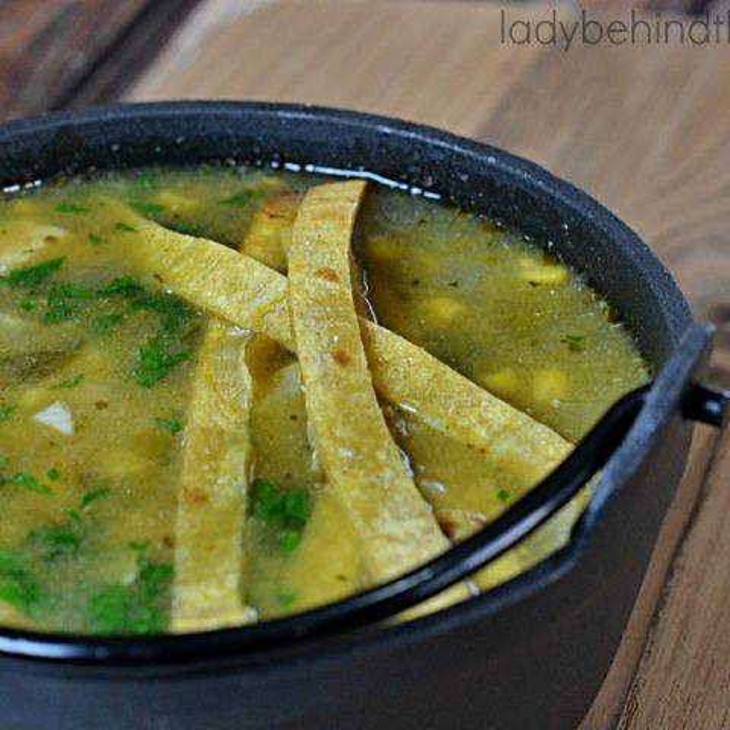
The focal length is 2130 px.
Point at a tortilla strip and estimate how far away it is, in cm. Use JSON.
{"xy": [384, 349], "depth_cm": 40.7}
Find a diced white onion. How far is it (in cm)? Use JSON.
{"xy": [57, 418], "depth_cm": 40.4}
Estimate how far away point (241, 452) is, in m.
0.39
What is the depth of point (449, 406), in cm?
39.8
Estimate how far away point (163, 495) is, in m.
0.39
